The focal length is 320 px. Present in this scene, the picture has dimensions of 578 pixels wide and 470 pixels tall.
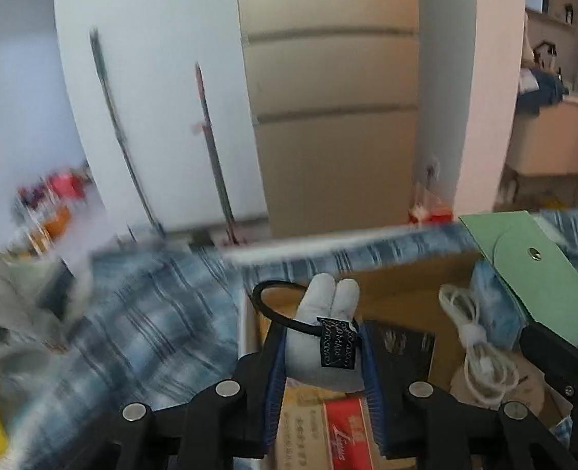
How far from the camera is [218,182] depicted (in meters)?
1.217

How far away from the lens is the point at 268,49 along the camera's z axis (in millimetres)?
780

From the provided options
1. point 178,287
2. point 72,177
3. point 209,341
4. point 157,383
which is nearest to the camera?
point 157,383

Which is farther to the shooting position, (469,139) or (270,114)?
(469,139)

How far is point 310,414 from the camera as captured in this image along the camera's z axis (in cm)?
18.8

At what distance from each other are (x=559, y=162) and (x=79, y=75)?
2396 mm

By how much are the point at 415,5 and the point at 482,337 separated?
93.2 cm

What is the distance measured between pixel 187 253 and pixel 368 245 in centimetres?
21.0

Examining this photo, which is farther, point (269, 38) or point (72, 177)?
point (72, 177)

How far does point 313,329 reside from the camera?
11.2cm

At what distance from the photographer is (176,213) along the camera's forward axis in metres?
1.665

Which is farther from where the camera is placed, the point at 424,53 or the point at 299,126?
the point at 424,53

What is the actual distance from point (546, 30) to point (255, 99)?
5.564 ft

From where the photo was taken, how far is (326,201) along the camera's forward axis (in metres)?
1.090

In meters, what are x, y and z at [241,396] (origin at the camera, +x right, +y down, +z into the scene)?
(-0.013, 0.042, 0.074)

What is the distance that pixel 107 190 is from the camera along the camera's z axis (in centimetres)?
152.9

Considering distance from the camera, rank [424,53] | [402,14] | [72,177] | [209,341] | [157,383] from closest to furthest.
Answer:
[157,383]
[209,341]
[402,14]
[424,53]
[72,177]

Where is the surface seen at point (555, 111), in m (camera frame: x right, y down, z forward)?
(1.127, -0.558, 0.925)

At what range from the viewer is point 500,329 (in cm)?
20.5

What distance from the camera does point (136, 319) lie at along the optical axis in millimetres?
272

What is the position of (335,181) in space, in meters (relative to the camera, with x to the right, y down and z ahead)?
(0.155, -0.180, 1.043)

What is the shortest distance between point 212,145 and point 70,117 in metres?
2.615

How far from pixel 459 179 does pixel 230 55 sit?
1.117m
